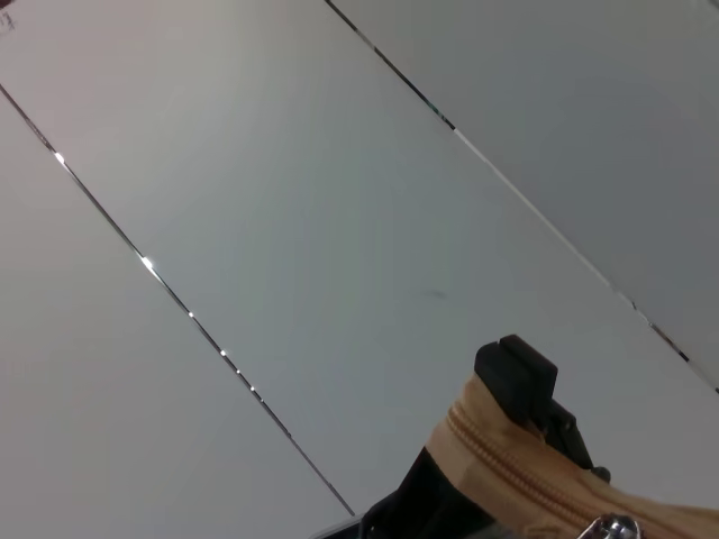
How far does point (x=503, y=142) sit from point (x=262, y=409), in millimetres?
Approximately 437mm.
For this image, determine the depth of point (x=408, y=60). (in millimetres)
Approximately 884mm.
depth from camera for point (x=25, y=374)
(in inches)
Approximately 30.9in.
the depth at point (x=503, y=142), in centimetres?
Approximately 84.9cm.
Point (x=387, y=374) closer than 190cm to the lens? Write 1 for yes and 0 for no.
1
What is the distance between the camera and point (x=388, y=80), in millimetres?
Approximately 891mm.
